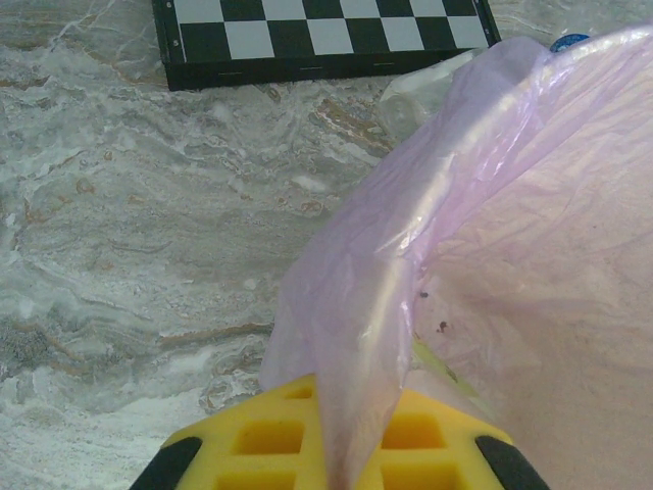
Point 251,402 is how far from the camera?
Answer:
0.075 m.
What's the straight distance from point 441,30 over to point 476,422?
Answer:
0.454 m.
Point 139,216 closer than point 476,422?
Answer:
No.
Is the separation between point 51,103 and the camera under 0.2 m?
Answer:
No.
